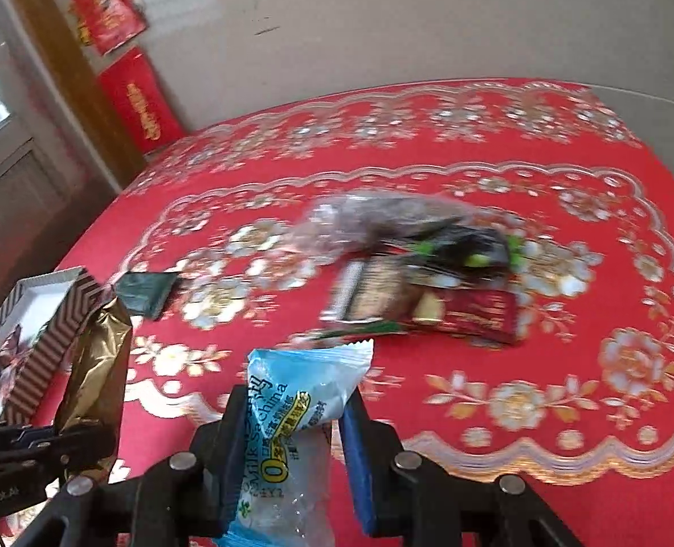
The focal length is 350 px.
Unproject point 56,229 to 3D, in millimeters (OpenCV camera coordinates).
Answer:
(-627, -117, 606)

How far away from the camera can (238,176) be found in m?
0.426

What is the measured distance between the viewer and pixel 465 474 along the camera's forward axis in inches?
5.46

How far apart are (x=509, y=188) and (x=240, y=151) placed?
380 millimetres

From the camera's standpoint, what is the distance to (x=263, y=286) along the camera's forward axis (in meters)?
0.267

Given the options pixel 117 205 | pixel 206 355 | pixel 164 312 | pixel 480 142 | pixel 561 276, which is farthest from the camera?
pixel 117 205

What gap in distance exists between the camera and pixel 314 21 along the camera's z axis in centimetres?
49.2

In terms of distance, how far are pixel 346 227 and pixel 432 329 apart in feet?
0.266

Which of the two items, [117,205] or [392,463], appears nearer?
[392,463]

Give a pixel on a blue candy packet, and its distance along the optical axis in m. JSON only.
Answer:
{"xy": [293, 465], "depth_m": 0.091}

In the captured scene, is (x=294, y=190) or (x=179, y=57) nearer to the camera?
(x=294, y=190)

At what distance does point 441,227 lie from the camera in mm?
220

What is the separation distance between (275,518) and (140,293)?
27.3 cm

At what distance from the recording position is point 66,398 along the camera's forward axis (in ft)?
0.489

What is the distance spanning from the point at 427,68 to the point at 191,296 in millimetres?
523

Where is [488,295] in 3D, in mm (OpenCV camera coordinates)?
(93, 12, 201)

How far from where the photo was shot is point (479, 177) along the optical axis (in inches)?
11.66

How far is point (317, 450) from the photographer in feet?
0.320
